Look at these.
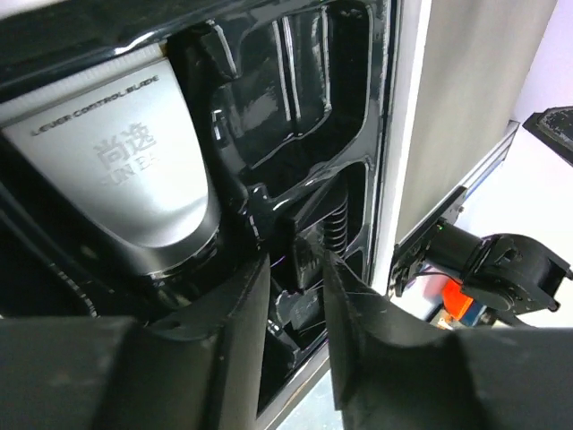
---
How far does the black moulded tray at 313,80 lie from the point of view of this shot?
~11.9 cm.
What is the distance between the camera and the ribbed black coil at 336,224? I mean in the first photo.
~15.5 cm.
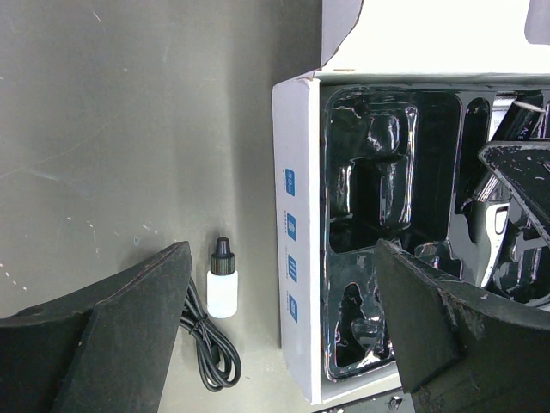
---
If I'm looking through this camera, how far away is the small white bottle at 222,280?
~22.3 cm.
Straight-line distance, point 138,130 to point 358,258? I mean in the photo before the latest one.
~13.5 cm.
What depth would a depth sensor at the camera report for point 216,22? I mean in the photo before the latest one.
~8.2 cm.
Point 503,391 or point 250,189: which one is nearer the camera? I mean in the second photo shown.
Point 503,391.
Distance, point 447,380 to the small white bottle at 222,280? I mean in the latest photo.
~16.1 cm.
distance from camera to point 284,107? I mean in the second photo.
~19.8 cm.
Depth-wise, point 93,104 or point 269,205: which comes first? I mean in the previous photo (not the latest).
Point 93,104.
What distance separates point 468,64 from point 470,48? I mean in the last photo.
~0.9 cm.
